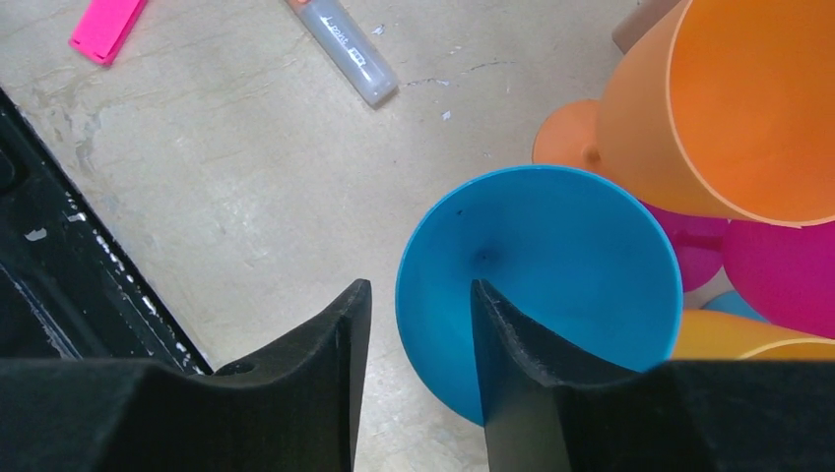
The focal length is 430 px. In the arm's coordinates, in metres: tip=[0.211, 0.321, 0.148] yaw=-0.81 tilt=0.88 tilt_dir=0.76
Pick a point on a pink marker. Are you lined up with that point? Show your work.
Pink marker: pixel (111, 24)
Spot straight below the gripper: (420, 286)
Offset right in the image ≈ -0.200 m
Offset up in the image ≈ 0.153 m
Image right, in the arm's axes = (cos(yaw), sin(yaw)) = (cos(-0.81), sin(-0.81)) = (0.689, -0.724)
Image up, in the arm's axes = (-sin(yaw), cos(yaw)) = (0.724, 0.689)
Move = offset right · image right + offset up · image up = -0.200 · (0.689, -0.724) + 0.153 · (0.724, 0.689) = (-0.027, 0.250) m
Goal = tip + move = (0.211, 0.321) + (-0.027, 0.250) = (0.184, 0.571) m
Distance to move = √((-0.027)² + 0.250²) = 0.251 m
Lined up (within 0.02 m)? 0.251 ≥ 0.02, so no
